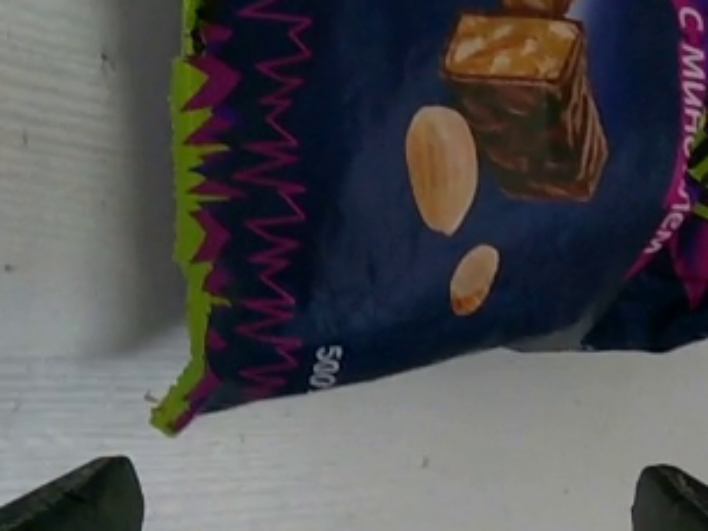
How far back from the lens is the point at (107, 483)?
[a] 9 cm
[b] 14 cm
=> [b] 14 cm
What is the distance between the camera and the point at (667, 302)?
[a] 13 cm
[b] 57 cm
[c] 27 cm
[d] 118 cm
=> [c] 27 cm
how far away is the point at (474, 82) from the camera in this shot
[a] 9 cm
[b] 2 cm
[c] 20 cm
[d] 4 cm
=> [c] 20 cm
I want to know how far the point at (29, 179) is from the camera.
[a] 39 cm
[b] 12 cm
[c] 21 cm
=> [c] 21 cm
